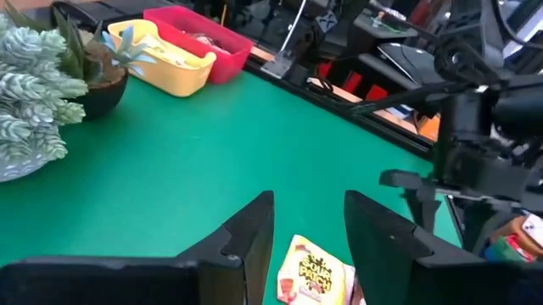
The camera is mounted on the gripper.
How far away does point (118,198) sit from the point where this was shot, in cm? about 28.1 centimetres
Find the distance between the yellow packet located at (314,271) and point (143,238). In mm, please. about 177 millimetres
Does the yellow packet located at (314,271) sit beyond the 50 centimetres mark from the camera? no
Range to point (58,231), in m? about 0.238 metres
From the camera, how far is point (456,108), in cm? about 33.5 centimetres
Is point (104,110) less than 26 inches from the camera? yes
